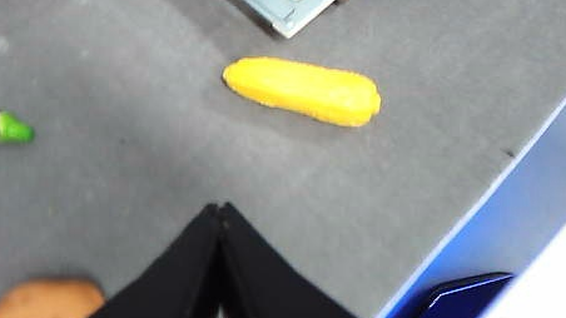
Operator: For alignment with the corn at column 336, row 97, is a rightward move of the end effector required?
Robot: Yes
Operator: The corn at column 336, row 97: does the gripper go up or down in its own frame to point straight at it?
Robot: down
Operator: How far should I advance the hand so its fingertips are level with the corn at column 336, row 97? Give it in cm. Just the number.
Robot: 32.9
